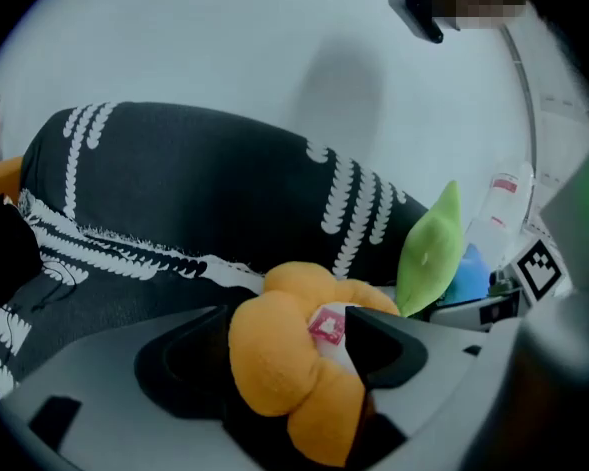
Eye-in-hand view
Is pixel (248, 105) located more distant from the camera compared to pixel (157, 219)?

yes

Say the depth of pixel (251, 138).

~22.4 cm

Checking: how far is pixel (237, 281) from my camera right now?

~24.9 cm

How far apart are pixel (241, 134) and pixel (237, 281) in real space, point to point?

~25.3 cm

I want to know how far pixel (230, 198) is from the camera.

~23.7 cm

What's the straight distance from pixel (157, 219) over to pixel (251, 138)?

~21.4 cm

